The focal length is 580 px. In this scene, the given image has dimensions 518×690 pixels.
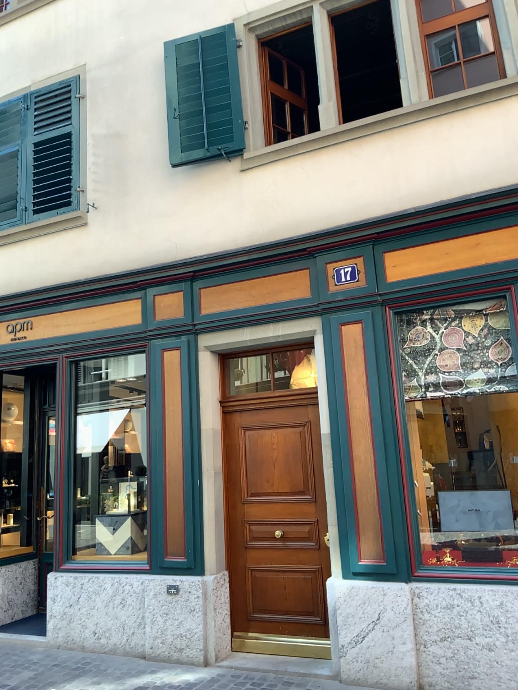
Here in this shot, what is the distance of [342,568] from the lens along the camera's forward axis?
14.5 feet

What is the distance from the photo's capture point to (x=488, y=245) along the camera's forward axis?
4348mm

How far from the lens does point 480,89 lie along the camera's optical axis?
4.55m

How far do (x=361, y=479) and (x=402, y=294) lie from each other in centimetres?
150

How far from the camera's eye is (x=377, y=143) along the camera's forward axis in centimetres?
486

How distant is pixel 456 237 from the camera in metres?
4.45

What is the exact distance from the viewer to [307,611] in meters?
4.82

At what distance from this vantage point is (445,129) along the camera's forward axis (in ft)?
15.2

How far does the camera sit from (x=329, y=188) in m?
4.98

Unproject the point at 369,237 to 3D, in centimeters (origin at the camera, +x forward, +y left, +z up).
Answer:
(472, -90, 87)

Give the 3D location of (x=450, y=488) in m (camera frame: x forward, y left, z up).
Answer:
(4.64, -1.53, -1.17)

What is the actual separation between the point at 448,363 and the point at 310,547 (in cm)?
192

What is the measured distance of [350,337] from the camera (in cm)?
469

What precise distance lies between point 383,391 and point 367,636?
1811mm

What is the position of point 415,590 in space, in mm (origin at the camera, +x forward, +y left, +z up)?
(4168, -1123, -1788)

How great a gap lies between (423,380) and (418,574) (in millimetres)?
1447
